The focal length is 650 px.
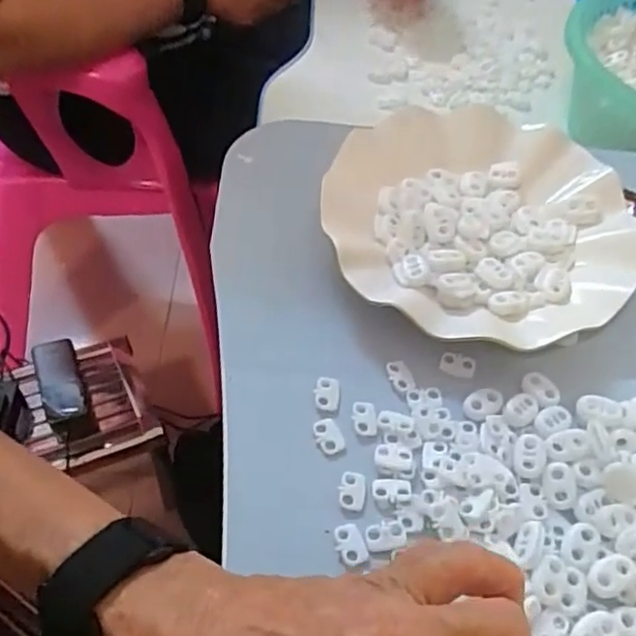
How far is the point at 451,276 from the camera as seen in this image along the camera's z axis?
1.189 ft

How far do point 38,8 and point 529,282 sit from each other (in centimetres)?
52.2

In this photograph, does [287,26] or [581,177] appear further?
[287,26]

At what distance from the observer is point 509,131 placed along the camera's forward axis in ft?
1.45

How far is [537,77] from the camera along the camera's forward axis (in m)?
0.65

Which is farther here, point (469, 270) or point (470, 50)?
point (470, 50)

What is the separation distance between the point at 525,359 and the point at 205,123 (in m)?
0.76

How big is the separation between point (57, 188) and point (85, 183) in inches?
2.11

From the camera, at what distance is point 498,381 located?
13.15 inches

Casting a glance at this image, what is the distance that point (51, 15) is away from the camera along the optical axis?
64.3 cm

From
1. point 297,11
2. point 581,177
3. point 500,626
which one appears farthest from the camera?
point 297,11

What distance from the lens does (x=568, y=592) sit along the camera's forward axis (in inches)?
10.50

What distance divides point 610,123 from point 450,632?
424mm

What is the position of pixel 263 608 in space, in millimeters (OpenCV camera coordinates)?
(-19, 101, 217)

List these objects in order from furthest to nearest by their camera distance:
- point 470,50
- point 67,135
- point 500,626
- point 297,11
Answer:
point 67,135 > point 297,11 > point 470,50 > point 500,626

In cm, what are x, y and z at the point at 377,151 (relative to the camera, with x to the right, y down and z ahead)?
(3.8, -10.3, 42.8)

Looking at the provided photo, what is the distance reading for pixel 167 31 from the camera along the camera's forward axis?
31.01 inches

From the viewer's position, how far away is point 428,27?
70.7 centimetres

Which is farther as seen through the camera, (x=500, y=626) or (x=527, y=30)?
(x=527, y=30)

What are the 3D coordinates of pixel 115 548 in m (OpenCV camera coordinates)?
(-0.076, 0.087, 0.240)

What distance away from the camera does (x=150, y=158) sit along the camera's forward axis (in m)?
0.83

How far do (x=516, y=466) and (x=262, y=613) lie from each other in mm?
148

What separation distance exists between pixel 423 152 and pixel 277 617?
1.017 ft
